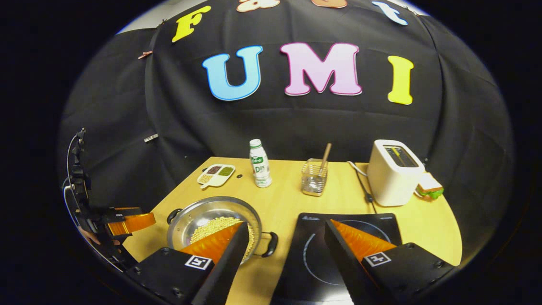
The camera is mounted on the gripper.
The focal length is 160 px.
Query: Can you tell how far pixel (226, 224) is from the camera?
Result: I'd say 40.4 centimeters.
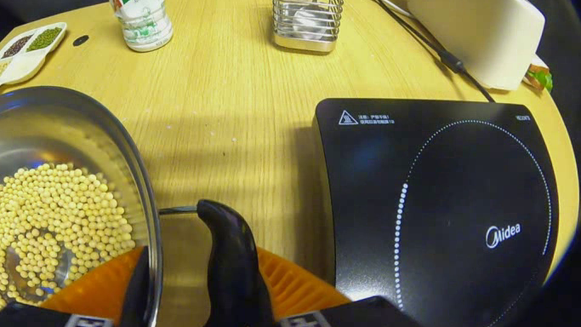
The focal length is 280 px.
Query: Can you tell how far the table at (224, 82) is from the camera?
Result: I'd say 26.2 centimeters.
